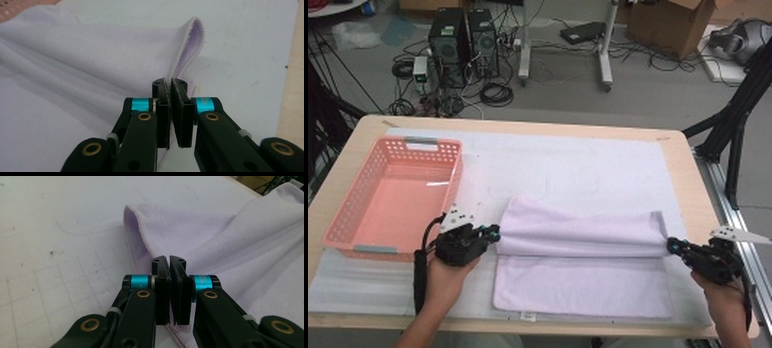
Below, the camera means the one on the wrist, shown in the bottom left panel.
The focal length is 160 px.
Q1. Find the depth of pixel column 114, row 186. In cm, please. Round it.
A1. 28

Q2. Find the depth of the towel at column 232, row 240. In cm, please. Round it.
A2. 20

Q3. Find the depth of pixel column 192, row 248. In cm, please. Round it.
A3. 20

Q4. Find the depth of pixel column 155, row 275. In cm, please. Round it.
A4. 9

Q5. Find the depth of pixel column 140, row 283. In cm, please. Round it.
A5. 8

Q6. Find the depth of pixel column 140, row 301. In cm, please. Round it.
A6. 7

